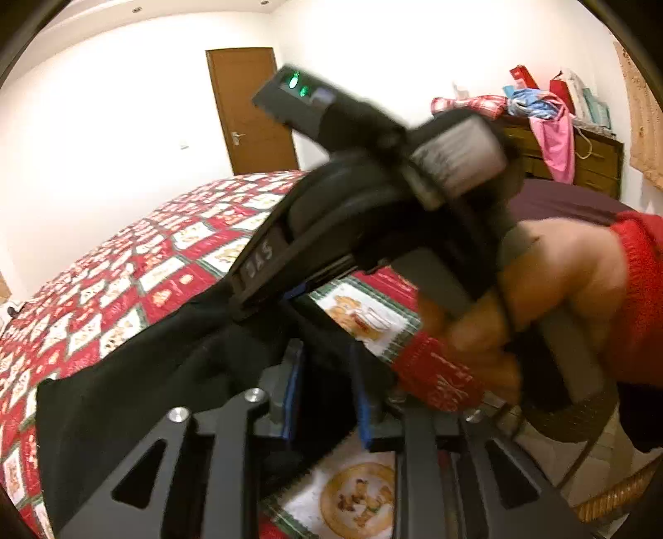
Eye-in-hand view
viewer distance to the surface at [163, 134] = 5.6 feet
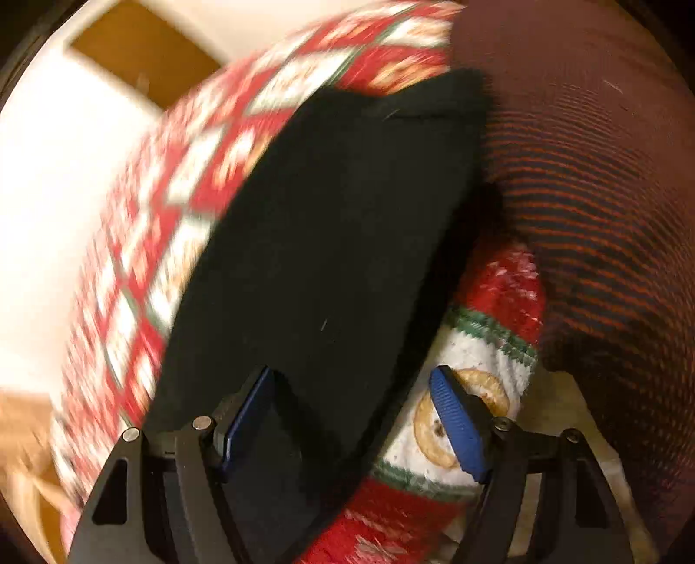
viewer distance to the surface at [420, 261] = 0.4 feet
